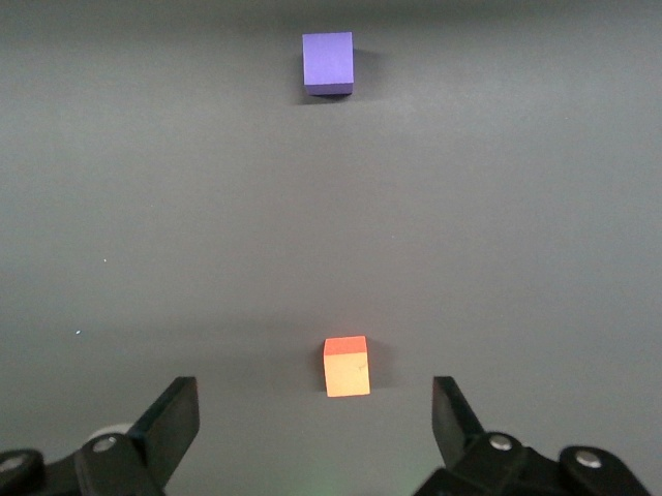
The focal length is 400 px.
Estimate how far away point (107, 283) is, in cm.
60.1
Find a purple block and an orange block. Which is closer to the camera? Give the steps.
Purple block: pixel (327, 51), depth ≈ 48.9 cm
Orange block: pixel (345, 353), depth ≈ 55.5 cm
Comparison: 48.9 < 55.5
Answer: purple block
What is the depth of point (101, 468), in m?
0.097
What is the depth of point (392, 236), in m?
0.576
